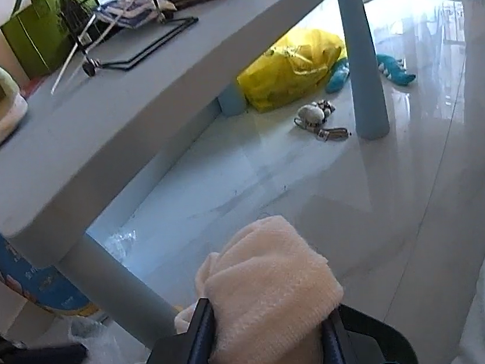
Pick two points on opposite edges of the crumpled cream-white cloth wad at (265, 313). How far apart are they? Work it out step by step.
Actual span ≈ 3.8 cm
Endpoints: (215, 318), (335, 308)
Span in the image = √((335 − 215)² + (318 − 308)²) = 120 px
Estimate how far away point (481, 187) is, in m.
0.657
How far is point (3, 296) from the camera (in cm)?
66.0
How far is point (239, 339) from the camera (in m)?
0.101
